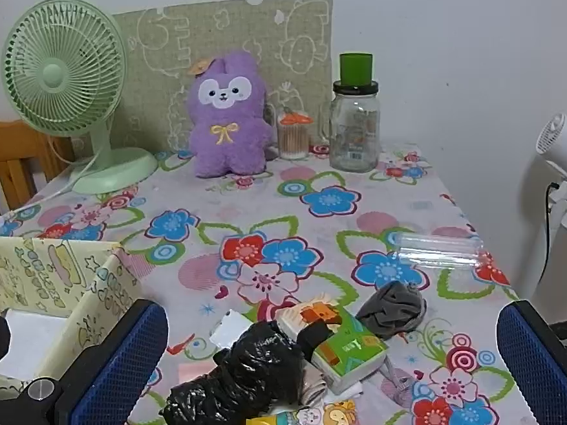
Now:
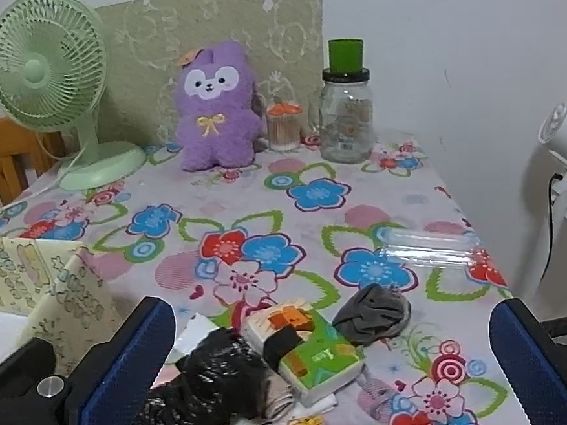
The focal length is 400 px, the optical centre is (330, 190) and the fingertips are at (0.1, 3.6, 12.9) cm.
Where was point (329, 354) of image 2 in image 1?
[357, 345]
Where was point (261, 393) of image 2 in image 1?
[299, 380]
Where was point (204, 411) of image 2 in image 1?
[246, 398]
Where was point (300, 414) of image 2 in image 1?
[332, 400]
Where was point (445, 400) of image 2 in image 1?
[460, 386]
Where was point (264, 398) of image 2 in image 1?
[301, 385]
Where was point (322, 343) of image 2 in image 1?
[350, 335]
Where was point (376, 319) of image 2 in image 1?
[397, 313]
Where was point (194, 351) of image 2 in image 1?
[237, 343]
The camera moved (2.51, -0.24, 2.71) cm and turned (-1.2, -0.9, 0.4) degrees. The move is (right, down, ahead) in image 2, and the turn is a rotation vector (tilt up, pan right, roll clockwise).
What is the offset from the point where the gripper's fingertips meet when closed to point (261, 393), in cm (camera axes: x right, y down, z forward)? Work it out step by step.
Same point in image 1: (299, 380)
Lens distortion: too large to triangulate
Depth ≈ 20.2 cm
Right of the camera ≈ -3.9 cm
Down from the camera ≈ 11.5 cm
From the fingertips = (right, down, depth) − fingertips = (-3.9, 11.5, 20.2) − (0.1, 3.6, 12.9) = (-4.0, 7.9, 7.3) cm
Between the fingers? no
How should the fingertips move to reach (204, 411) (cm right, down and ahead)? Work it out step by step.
Same point in image 1: (246, 398)
Lens distortion: too large to triangulate
Depth ≈ 20.0 cm
Right of the camera ≈ -7.4 cm
Down from the camera ≈ 13.0 cm
From the fingertips = (right, down, depth) − fingertips = (-7.4, 13.0, 20.0) − (0.1, 3.6, 12.9) = (-7.5, 9.4, 7.1) cm
Between the fingers? no
